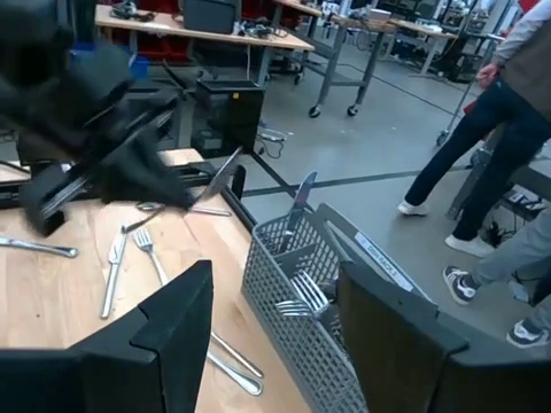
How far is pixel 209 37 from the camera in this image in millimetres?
2894

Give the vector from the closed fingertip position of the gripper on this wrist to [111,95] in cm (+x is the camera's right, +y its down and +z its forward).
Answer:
(-13.0, -10.7, 17.3)

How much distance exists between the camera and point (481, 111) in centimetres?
214.8

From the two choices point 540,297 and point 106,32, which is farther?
point 106,32

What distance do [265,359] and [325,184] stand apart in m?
2.384

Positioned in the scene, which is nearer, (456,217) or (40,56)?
(40,56)

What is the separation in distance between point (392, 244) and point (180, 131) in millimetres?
1728

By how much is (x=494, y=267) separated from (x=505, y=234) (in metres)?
0.805

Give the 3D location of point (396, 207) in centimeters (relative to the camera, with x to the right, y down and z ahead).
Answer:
(87.3, 0.4, 278.7)

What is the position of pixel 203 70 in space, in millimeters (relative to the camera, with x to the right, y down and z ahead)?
(-701, -1319, 3524)

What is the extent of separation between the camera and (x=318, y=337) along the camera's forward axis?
0.451 meters

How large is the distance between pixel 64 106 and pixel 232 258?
0.463 meters

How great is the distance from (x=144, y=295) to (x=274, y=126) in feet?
10.421

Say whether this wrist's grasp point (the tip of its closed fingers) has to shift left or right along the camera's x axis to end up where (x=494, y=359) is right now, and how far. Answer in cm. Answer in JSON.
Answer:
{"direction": "right", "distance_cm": 3.3}

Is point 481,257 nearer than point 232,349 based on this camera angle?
No

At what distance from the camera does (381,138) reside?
3906 millimetres

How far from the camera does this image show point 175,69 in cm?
371.6

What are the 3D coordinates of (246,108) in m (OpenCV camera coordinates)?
(-0.225, -0.733, 2.752)

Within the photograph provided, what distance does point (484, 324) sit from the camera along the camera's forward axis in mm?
1990

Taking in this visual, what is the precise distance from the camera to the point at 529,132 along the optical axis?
2.043 meters

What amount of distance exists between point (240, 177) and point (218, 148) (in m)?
1.972

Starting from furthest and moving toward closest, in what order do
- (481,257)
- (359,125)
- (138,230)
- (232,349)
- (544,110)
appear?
(359,125) > (481,257) > (544,110) > (138,230) > (232,349)

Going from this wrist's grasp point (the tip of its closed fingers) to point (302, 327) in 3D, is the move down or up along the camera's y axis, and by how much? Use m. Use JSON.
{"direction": "down", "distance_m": 0.136}

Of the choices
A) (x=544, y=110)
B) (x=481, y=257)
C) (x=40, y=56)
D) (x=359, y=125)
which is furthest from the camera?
(x=359, y=125)

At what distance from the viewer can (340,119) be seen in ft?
13.584

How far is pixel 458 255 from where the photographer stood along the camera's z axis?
8.042 ft

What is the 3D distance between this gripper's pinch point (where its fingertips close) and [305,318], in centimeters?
37.9
